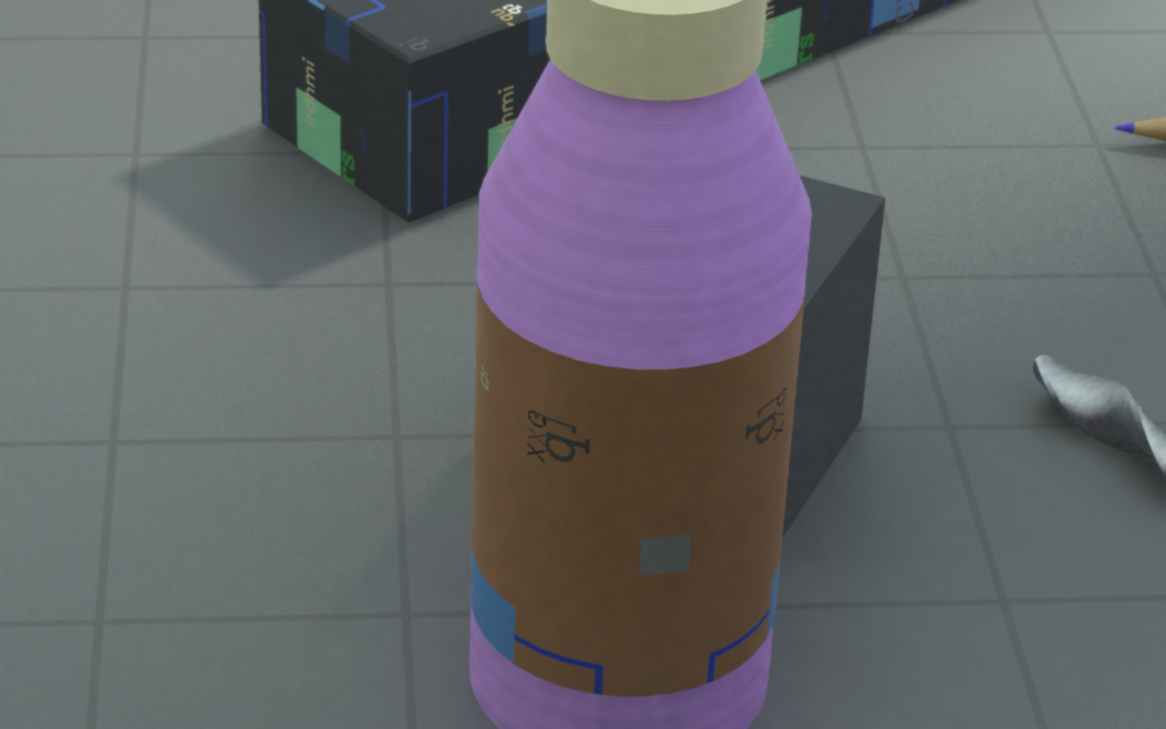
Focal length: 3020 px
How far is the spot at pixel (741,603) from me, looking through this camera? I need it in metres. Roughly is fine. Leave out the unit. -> 0.45
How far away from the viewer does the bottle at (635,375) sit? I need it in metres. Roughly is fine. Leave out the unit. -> 0.42
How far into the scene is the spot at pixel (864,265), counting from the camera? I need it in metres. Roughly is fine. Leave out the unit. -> 0.52
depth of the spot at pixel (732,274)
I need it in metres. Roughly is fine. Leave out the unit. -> 0.42
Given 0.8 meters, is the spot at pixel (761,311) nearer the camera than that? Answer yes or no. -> yes
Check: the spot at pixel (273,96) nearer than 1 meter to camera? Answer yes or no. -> yes
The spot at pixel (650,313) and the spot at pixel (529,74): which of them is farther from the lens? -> spot at pixel (529,74)
